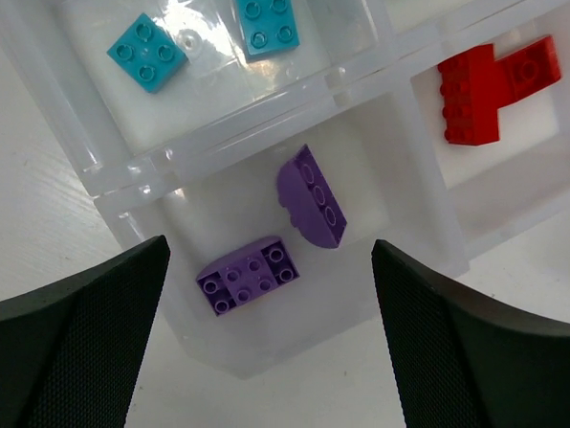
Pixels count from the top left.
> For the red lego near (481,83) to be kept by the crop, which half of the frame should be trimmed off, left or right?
left
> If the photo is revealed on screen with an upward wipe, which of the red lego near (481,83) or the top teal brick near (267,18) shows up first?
the red lego
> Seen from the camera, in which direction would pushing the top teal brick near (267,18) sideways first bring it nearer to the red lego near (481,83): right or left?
right
